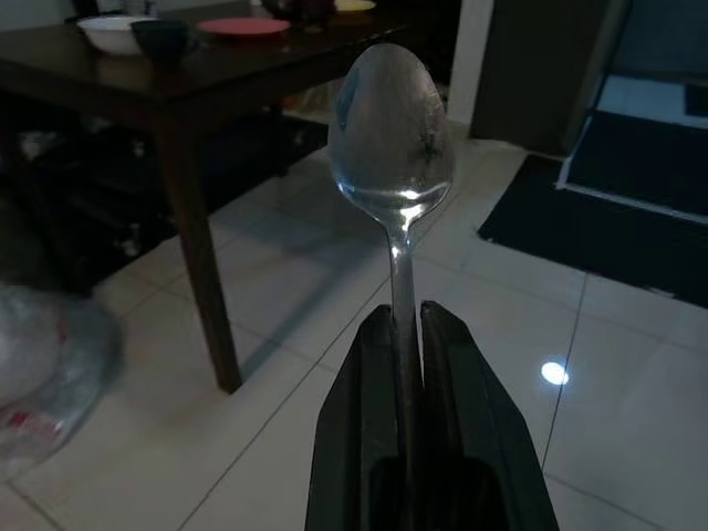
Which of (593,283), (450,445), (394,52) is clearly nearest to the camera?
(450,445)

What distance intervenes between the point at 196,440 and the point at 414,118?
96.0 cm

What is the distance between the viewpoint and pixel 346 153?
13.0 centimetres

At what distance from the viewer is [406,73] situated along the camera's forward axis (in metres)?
0.13

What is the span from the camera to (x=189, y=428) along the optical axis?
37.14 inches

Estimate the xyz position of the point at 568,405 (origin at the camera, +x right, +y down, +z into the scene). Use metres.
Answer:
(0.477, 0.322, 0.999)

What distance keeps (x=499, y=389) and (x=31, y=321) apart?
1.02 metres

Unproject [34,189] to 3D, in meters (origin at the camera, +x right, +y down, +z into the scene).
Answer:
(-0.729, -0.163, 1.020)

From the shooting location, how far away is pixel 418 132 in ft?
0.41

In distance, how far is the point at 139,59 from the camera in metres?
0.81

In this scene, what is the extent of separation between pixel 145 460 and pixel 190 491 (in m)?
0.12

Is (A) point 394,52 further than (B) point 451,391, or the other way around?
(A) point 394,52

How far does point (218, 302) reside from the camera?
0.87m

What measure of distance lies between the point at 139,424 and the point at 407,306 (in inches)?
40.22

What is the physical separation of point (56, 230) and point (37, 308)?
0.27 m

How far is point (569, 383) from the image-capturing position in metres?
1.04

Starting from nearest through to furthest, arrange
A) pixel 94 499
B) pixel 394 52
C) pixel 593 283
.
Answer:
pixel 394 52 → pixel 94 499 → pixel 593 283

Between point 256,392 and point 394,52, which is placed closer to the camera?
point 394,52

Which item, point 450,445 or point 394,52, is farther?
point 394,52

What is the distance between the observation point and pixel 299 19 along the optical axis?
1.15 metres

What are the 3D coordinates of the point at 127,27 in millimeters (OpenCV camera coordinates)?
(-435, -450, 859)

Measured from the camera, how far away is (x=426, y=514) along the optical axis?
0.07 meters

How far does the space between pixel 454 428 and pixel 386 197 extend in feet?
0.24
